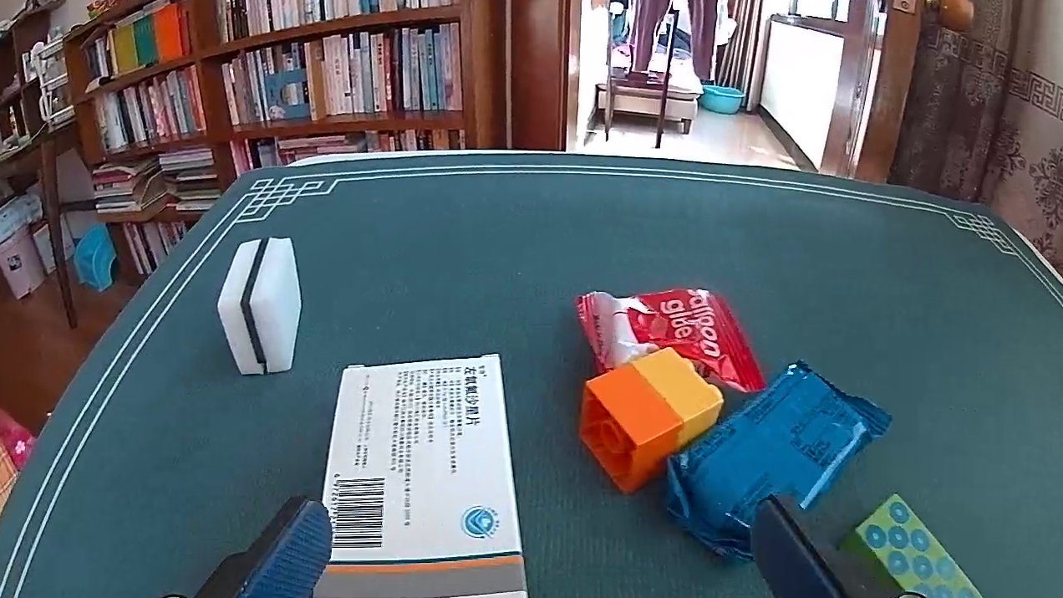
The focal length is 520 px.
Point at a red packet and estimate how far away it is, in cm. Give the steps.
Position in the image: (675, 330)
Opposite edges: (579, 320), (748, 343)
Apparent size = sqrt((748 - 579)^2 + (343 - 320)^2) = 171 px
Physical size ≈ 7.3 cm
Depth = focal length * physical size / apparent size = 520 * 7.3 / 171 = 22.2 cm
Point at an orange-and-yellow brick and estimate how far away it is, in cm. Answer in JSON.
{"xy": [642, 422], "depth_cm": 16.5}
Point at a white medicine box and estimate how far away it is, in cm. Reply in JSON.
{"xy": [424, 481], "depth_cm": 15.9}
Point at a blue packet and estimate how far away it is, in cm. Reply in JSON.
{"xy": [775, 456], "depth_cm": 16.4}
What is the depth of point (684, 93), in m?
2.813
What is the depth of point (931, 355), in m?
0.234
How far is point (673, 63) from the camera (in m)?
2.544
